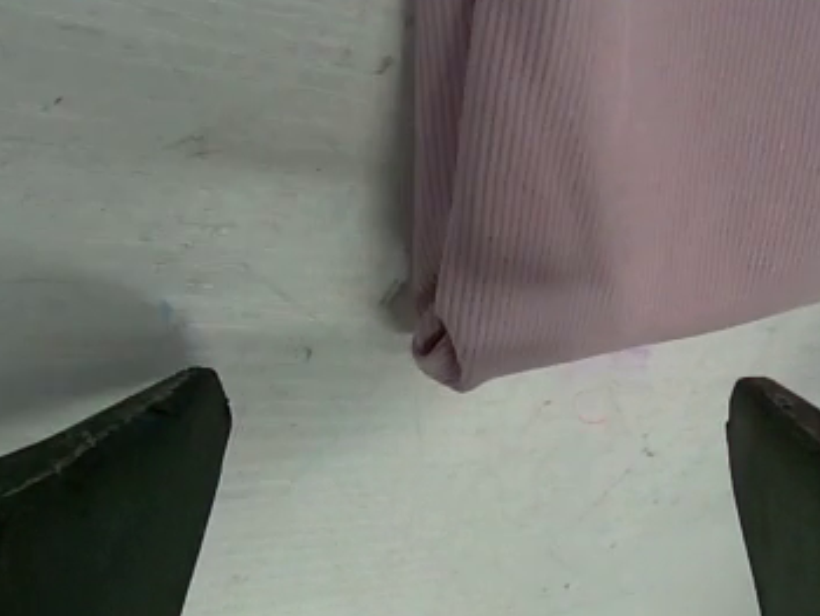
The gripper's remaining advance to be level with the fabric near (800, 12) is 7 cm.
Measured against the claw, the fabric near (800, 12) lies right.
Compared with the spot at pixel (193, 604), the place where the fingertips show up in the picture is higher.
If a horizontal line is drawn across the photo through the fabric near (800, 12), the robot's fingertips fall below it.
